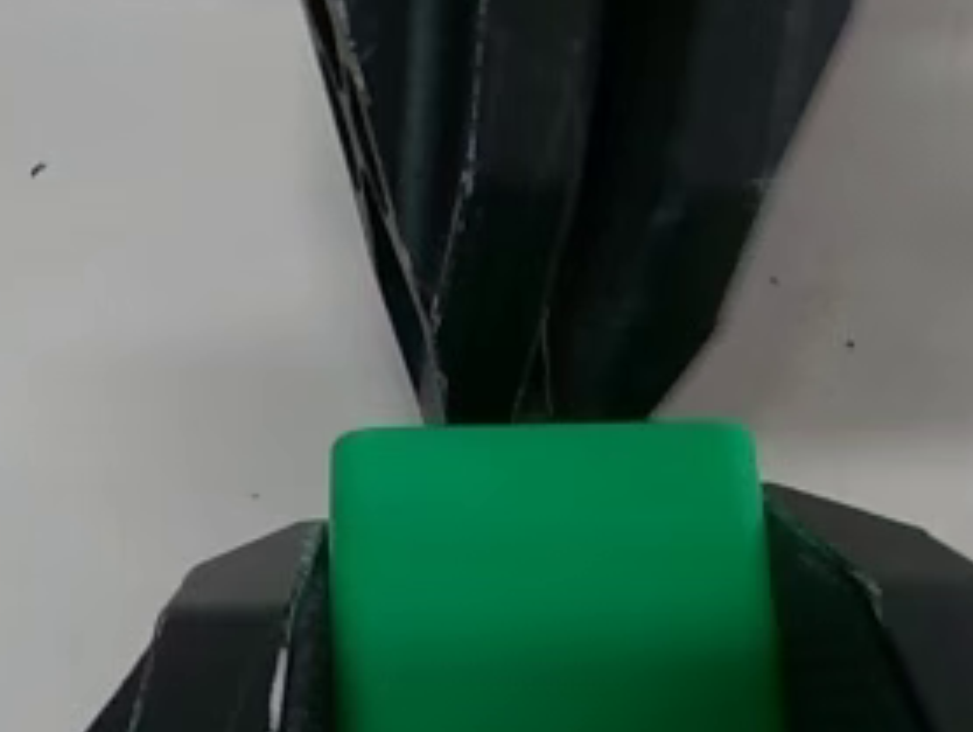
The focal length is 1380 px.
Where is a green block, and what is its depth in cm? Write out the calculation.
Location: (554, 649)
Edge pixels: (336, 670), (776, 659)
Size in the image = √((776 − 336)² + (670 − 659)²) = 440 px
Actual size ≈ 2.6 cm
Depth = focal length × actual size ÷ size in the image = 1380 × 2.6 ÷ 440 = 8.2 cm
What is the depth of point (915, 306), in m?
0.120
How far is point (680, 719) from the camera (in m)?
0.080
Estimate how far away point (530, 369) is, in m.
0.093
